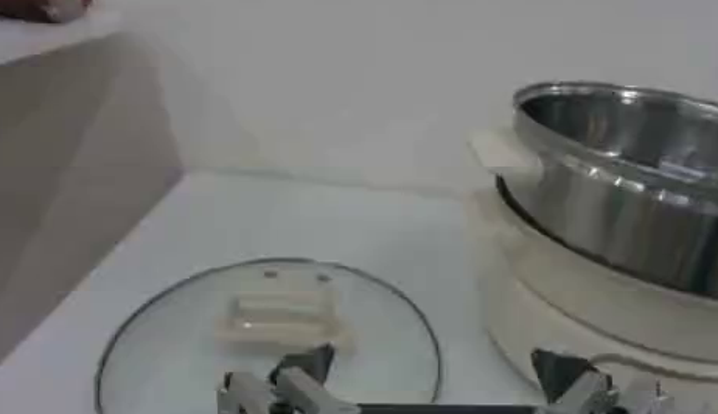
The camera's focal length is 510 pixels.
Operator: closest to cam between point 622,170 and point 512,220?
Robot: Going with point 622,170.
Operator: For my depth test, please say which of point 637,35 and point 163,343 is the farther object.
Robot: Point 637,35, it's more distant.
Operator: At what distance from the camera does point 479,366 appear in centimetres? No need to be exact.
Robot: Roughly 45 centimeters.
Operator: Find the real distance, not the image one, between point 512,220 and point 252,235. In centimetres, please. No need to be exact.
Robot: Roughly 35 centimeters.
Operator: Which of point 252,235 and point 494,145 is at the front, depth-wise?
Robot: The nearer one is point 494,145.
